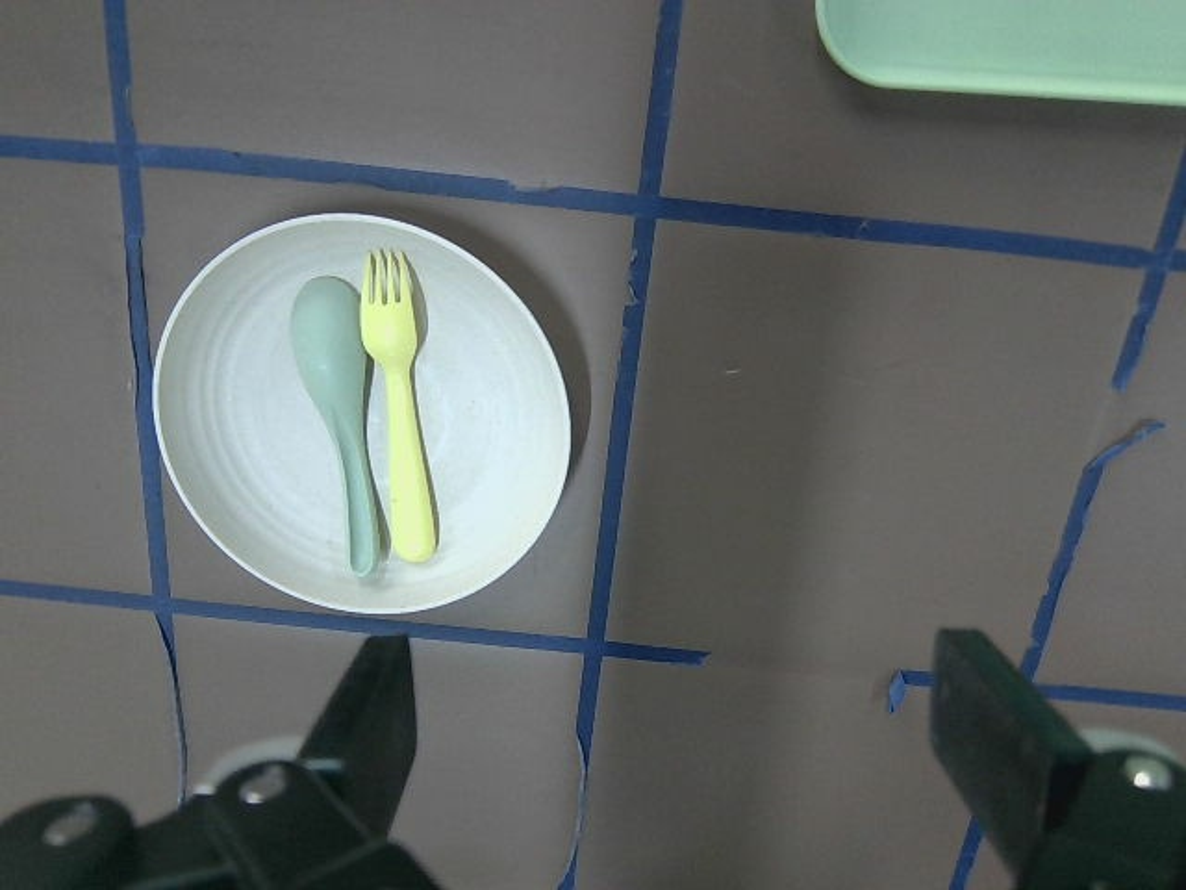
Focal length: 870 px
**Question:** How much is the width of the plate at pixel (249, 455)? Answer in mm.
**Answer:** 196 mm

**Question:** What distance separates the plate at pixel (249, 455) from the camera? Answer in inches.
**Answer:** 17 in

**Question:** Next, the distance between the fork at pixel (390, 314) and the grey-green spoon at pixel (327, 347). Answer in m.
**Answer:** 0.03 m

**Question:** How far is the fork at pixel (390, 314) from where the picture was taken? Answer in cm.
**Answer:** 40 cm

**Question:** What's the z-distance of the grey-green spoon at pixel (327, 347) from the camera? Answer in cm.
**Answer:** 41 cm

